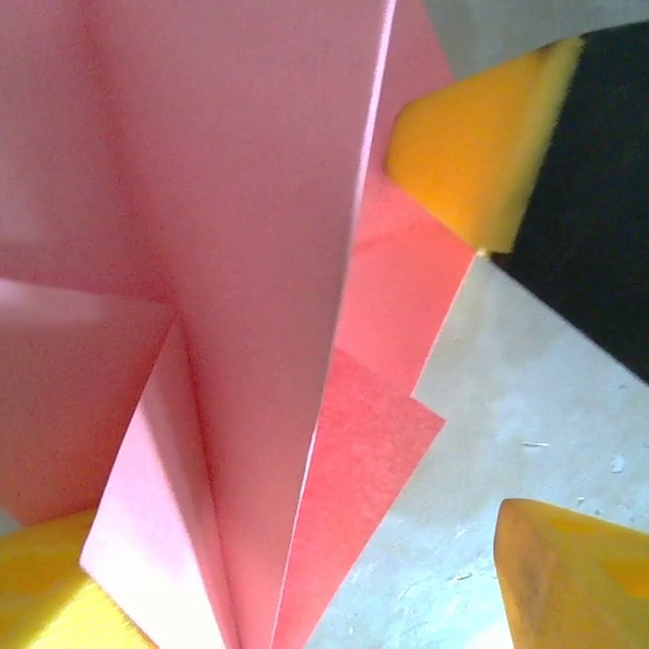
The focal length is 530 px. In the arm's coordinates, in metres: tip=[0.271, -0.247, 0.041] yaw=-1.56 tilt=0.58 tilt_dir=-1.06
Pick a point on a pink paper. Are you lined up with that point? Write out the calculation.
Pink paper: pixel (27, 372)
Where the gripper would land: (275, 463)
Offset right in the image ≈ -0.046 m
Offset up in the image ≈ 0.025 m
Image right, in the arm's axes = (cos(yaw), sin(yaw)) = (cos(-1.56), sin(-1.56)) = (0.011, -1.000)
Image up, in the arm's axes = (-sin(yaw), cos(yaw)) = (1.000, 0.011)
Move = offset right * image right + offset up * image up = -0.046 * (0.011, -1.000) + 0.025 * (1.000, 0.011) = (0.024, 0.046) m
New position = tip + move = (0.271, -0.247) + (0.024, 0.046) = (0.295, -0.201) m
Length of the move = sqrt(0.024^2 + 0.046^2) = 0.052 m
Lined up (within 0.02 m)? 0.052 >= 0.02, so no
